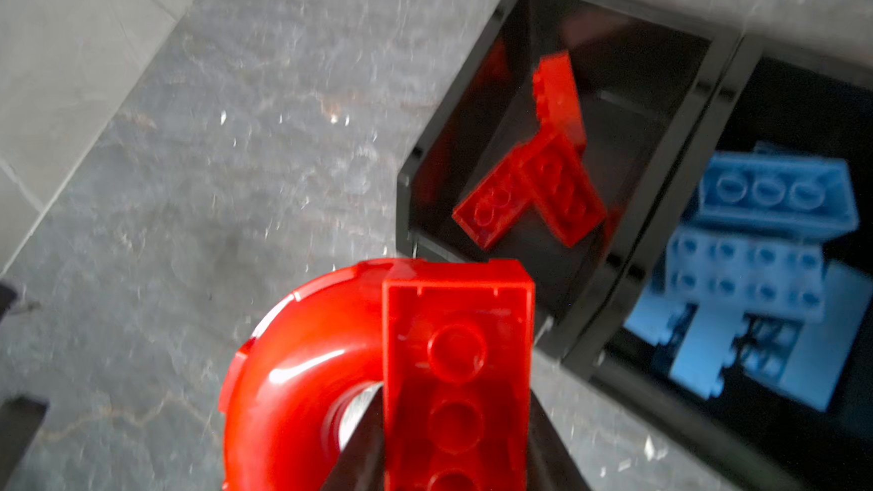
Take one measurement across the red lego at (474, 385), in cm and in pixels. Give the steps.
Actual span ~ 3.2 cm
Edge pixels: (383, 385), (529, 385)
Span in the image = 529 - 383 = 146 px
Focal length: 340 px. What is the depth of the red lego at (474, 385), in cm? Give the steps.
Distance = focal length * actual span / span in the image = 340 * 3.2 / 146 = 7.5 cm
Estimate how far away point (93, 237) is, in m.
0.353
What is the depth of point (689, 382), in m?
0.171
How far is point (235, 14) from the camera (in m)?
0.374
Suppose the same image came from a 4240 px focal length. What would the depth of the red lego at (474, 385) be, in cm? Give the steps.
Distance = focal length * actual span / span in the image = 4240 * 3.2 / 146 = 92.9 cm
